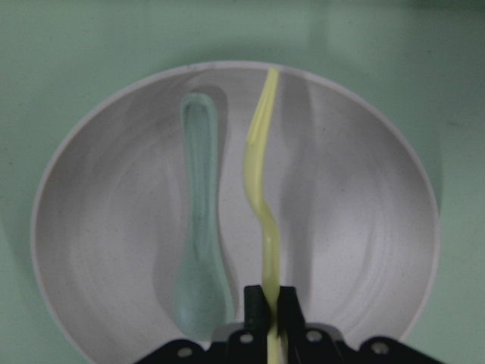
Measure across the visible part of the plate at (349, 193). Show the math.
True size ≈ 18.7 cm
Edges: (32, 222), (432, 193)
Size in the image = sqrt((432 - 32)^2 + (222 - 193)^2) = 401 px
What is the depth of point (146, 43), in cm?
16.2
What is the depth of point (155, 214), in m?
0.189
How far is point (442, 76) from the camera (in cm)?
17.0
